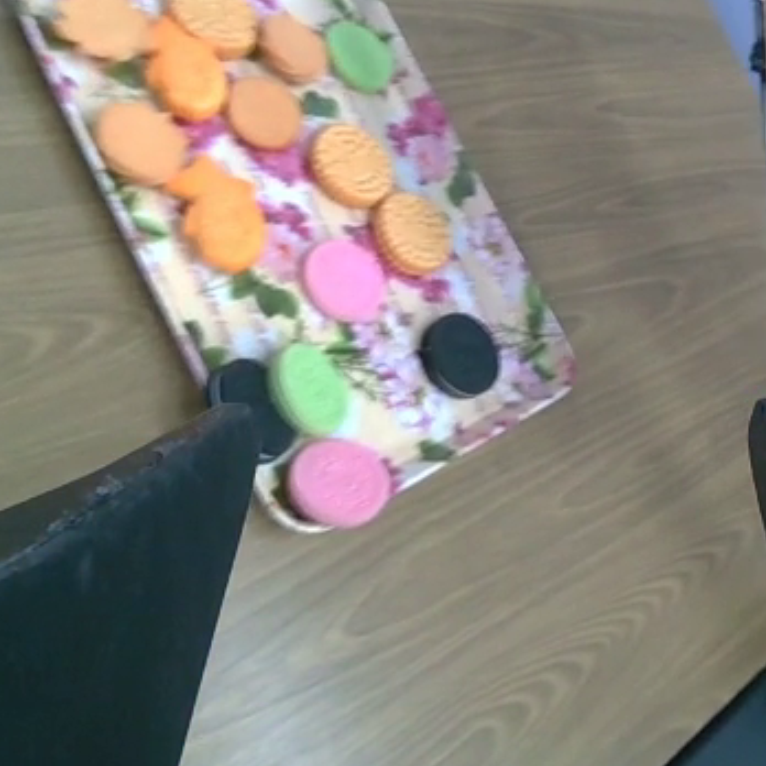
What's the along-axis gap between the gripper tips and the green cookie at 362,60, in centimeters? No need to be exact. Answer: Something like 36cm.
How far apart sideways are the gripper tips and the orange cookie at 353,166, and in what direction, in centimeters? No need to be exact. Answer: Estimate: 8cm to the left.
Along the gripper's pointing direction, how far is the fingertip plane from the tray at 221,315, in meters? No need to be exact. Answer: 0.17m from the fingertips.
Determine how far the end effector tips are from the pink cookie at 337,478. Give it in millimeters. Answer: Around 252mm to the pink cookie at 337,478.
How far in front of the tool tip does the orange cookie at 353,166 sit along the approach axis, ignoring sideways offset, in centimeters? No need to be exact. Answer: 28cm along the approach axis.
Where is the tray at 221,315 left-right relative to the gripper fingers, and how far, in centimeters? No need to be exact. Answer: For the tray at 221,315: 13cm to the left.
